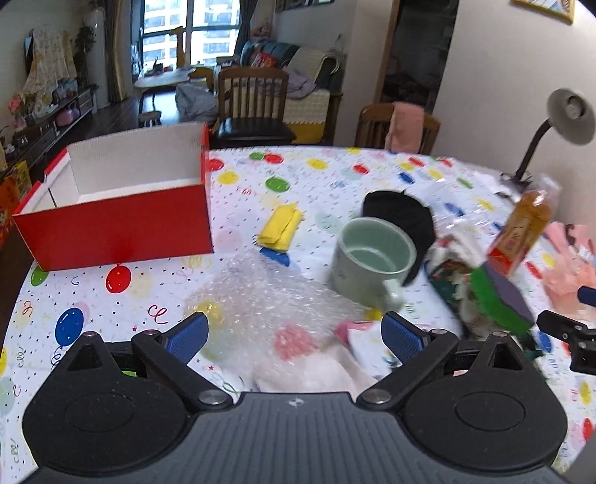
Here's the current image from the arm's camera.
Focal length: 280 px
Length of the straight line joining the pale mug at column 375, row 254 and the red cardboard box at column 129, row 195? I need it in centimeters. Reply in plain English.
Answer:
Measured in 3D, the distance from the pale mug at column 375, row 254 to the red cardboard box at column 129, row 195 is 29.5 cm.
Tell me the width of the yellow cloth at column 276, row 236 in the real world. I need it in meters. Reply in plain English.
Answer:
The yellow cloth at column 276, row 236 has a width of 0.040 m.
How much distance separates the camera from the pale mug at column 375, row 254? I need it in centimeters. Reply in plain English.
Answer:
From the viewpoint of this photo, the pale mug at column 375, row 254 is 33.9 cm away.
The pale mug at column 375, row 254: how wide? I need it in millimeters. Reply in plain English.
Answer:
The span of the pale mug at column 375, row 254 from edge to edge is 80 mm.
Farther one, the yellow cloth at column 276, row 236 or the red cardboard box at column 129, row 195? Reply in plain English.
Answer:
Between the yellow cloth at column 276, row 236 and the red cardboard box at column 129, row 195, the one lying at greater depth is the yellow cloth.
